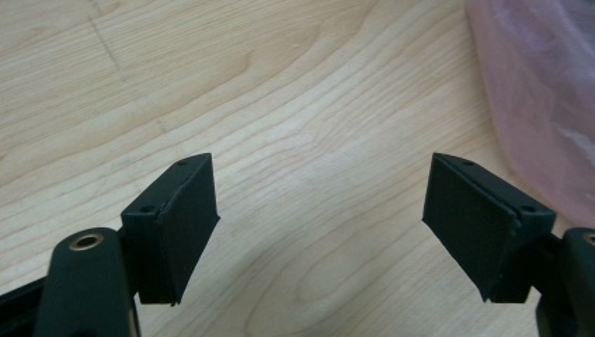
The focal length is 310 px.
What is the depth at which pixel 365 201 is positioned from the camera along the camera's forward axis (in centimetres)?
13.6

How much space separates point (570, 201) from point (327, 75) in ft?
0.43

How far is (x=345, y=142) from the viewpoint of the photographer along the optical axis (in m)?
0.15

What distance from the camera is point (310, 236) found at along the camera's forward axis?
127mm

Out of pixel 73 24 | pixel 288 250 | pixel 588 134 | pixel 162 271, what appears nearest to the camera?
pixel 162 271

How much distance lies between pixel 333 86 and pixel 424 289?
4.38 inches

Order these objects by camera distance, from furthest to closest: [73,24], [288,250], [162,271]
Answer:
1. [73,24]
2. [288,250]
3. [162,271]

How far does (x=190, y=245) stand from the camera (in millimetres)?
79

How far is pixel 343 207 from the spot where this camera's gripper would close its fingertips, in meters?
0.03

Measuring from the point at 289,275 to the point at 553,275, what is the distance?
0.269 feet

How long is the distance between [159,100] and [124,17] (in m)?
0.08

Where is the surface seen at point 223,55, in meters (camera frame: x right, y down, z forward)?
(-0.044, -0.068, 0.182)

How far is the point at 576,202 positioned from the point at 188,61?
209mm

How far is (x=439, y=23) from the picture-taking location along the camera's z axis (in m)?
0.20

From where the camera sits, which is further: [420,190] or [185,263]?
[420,190]

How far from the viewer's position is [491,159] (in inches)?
5.83

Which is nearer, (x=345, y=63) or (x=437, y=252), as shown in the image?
(x=437, y=252)

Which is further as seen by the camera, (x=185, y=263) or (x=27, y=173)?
(x=27, y=173)

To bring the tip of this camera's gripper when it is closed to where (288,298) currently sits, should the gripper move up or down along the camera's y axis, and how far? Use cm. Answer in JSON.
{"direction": "down", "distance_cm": 4.1}

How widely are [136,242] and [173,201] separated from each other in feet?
0.04

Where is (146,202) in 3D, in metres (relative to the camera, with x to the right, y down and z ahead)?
(-0.034, 0.008, 0.069)

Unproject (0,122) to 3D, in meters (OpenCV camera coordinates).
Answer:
(-0.151, -0.023, 0.154)

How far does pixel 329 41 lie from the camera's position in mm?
190

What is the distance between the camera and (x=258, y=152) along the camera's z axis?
14.8 centimetres

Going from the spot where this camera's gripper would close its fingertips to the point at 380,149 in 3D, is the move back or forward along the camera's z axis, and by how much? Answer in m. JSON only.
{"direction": "forward", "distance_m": 0.036}

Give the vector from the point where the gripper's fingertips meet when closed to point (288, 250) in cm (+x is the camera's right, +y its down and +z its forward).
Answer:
(-1.3, 2.6, 1.1)

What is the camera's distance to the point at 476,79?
176mm
